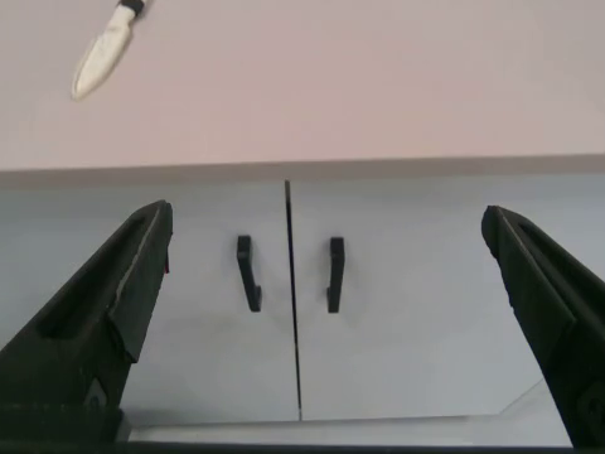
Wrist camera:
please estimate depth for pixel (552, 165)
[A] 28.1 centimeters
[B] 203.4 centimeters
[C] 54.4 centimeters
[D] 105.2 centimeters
A
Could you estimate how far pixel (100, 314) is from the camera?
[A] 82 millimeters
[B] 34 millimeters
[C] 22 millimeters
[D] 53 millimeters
A
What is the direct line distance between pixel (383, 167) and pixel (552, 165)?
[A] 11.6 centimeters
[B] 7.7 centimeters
A
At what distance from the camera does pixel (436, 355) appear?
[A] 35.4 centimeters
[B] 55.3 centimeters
B
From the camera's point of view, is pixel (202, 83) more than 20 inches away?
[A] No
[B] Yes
A
